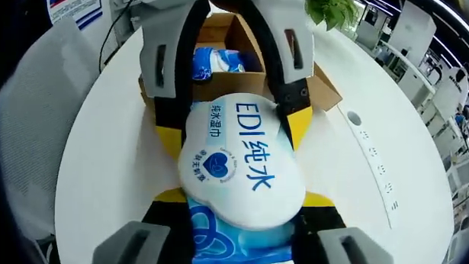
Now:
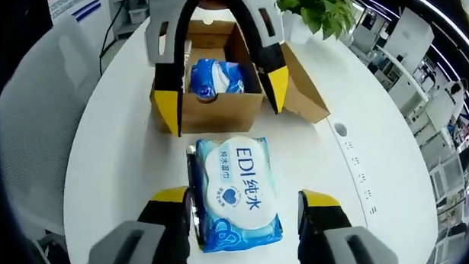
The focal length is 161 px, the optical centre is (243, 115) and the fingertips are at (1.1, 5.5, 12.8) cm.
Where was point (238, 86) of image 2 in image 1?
[238, 70]
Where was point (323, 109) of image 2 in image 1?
[334, 92]
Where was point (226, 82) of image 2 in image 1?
[225, 67]
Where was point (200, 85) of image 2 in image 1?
[197, 71]
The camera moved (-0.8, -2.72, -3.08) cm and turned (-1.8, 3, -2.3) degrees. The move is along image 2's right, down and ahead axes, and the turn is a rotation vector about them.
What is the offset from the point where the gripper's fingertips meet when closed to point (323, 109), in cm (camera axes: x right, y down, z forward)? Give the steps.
In image 1: (334, 92)
Lens distortion: too large to triangulate
Depth by eye ≈ 26.1 cm
Right of the camera ≈ 14.1 cm
Down from the camera ≈ -1.0 cm
Offset = (right, down, depth) − fingertips = (14.1, -1.0, 26.1) − (1.1, 5.5, 12.8) = (13.0, -6.5, 13.3) cm
Is that point where the fingertips would close? no
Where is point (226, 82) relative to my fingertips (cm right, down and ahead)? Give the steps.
In image 1: (225, 67)
Lens distortion: small
Without the rotation = (225, 67) rotated by (1.8, -3, 2.3) degrees = (218, 60)
Shift in y = 60 − 82 = -22 px
Pixels from centre = 60 − 115 = -55 px
Depth = (focal length × move down − pixels from centre × move ahead) ÷ shift = (161 × (-2.72) − (-55) × (-3.08)) ÷ (-22) = (-437.92 − 169.4) ÷ (-22) = -607.32 ÷ (-22) = 27.6 cm
Right of the camera ≈ -3.1 cm
Down from the camera ≈ -5.8 cm
Offset = (right, down, depth) − fingertips = (-3.1, -5.8, 27.6) − (1.1, 5.5, 12.8) = (-4.2, -11.3, 14.8) cm
Is that point where the fingertips would close? no
